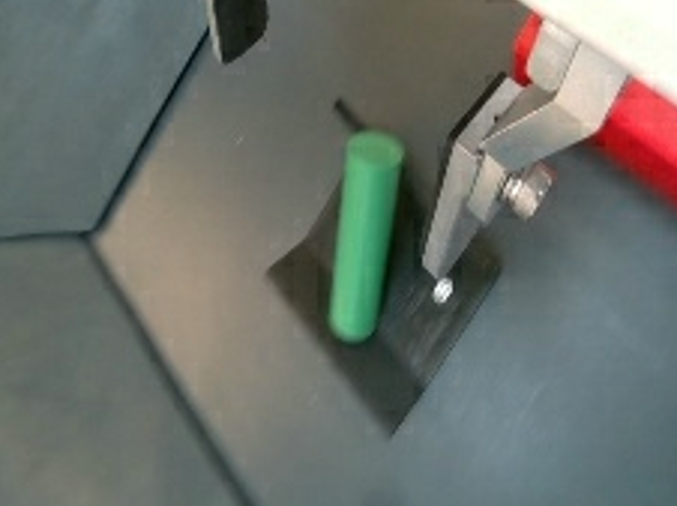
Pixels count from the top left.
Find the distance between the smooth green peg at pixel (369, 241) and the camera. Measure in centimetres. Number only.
27.9
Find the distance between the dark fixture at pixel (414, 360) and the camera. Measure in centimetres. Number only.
32.0
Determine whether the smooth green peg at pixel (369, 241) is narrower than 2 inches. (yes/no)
yes
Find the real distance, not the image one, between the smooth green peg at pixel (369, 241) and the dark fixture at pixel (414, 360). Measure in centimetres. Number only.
8.3
